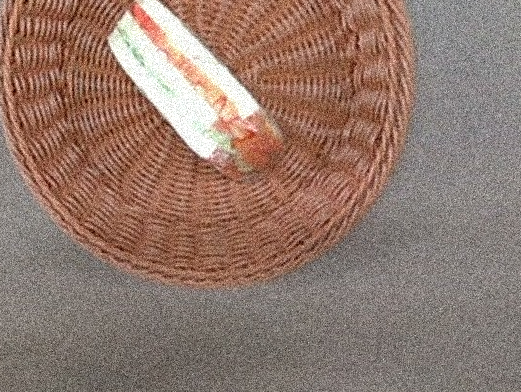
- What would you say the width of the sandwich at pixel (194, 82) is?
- The real width of the sandwich at pixel (194, 82) is roughly 5.0 cm.
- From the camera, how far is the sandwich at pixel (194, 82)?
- Along the camera's viewing axis, the sandwich at pixel (194, 82) is 46.7 cm out.
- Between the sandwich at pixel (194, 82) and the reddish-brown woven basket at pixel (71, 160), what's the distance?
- The 3D distance between the sandwich at pixel (194, 82) and the reddish-brown woven basket at pixel (71, 160) comes to 14.6 cm.
